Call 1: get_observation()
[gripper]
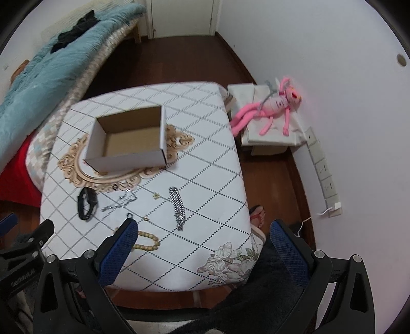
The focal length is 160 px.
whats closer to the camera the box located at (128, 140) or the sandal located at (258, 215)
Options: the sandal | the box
the box
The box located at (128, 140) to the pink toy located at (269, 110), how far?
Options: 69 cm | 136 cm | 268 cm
69 cm
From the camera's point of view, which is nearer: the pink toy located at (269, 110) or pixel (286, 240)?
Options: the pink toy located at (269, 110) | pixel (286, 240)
pixel (286, 240)
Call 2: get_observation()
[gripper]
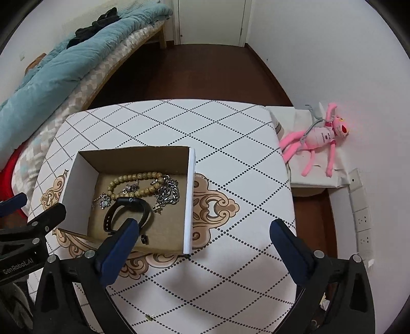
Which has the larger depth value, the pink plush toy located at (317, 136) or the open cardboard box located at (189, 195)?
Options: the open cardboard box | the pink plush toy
the pink plush toy
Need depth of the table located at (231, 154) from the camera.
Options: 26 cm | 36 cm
26 cm
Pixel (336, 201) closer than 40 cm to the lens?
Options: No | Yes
No
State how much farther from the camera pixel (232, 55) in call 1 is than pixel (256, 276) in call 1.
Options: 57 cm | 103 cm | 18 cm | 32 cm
103 cm
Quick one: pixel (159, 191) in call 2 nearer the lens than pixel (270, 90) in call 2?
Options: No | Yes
Yes
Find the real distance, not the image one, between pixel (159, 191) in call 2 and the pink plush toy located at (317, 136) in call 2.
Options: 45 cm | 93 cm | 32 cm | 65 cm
65 cm
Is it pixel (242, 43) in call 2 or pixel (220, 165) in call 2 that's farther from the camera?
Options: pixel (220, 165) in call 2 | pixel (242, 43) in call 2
pixel (242, 43) in call 2
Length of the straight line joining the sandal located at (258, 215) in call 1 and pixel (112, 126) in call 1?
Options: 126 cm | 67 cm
67 cm
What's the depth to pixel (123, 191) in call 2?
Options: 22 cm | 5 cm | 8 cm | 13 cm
22 cm
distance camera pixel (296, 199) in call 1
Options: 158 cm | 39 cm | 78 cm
78 cm
